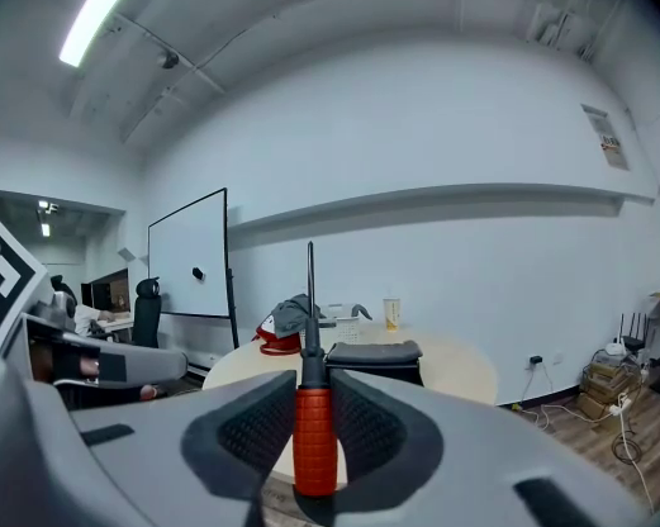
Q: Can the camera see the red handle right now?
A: yep
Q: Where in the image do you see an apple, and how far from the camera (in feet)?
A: I can't find the apple in this picture.
